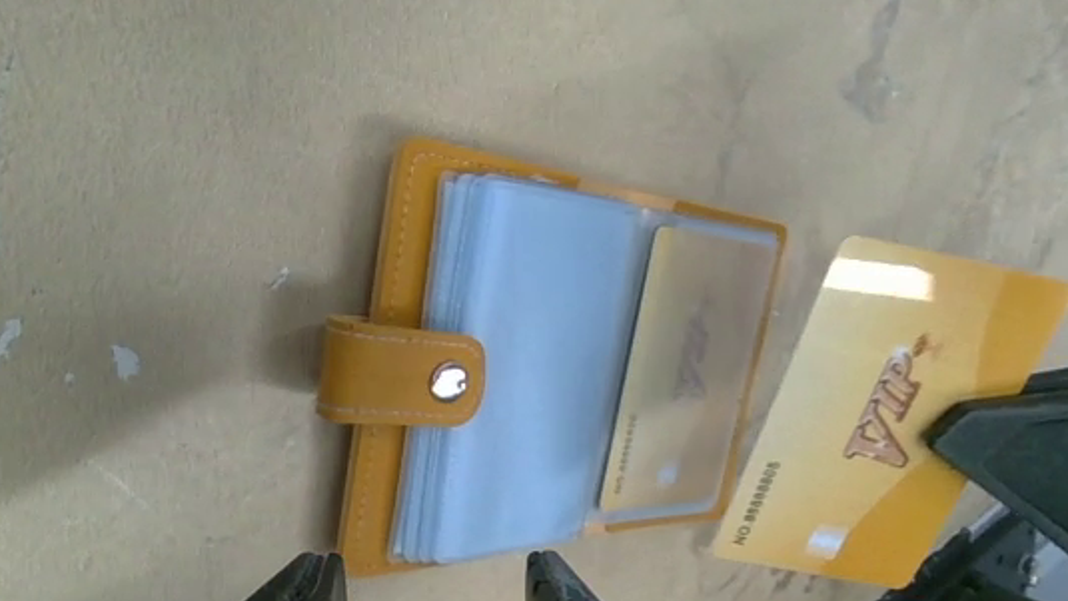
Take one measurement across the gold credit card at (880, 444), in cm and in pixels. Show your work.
Actual size ≈ 8.4 cm
Edges: (824, 576), (961, 259)
Size in the image = √((961 − 824)² + (576 − 259)²) = 345 px
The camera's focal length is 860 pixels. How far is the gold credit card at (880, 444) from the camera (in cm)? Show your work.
Distance = focal length × actual size ÷ size in the image = 860 × 8.4 ÷ 345 = 20.9 cm
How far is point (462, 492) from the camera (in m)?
0.21
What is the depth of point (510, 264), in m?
0.20
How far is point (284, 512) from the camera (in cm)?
20.2
